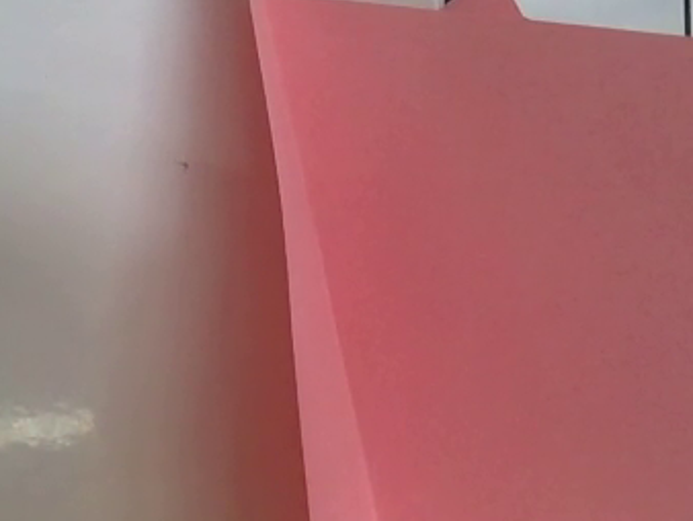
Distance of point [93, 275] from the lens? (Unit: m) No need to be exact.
approximately 0.09 m
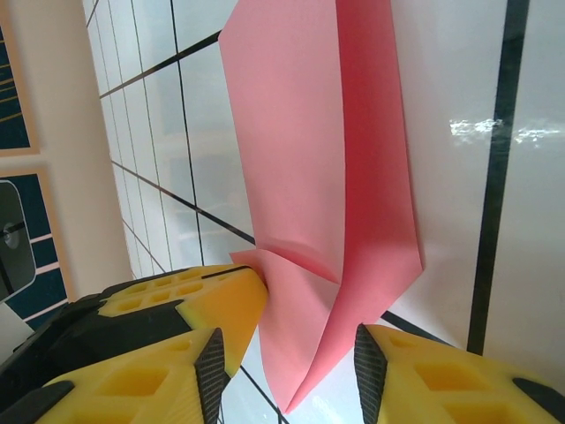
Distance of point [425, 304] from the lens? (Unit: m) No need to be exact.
approximately 0.10 m
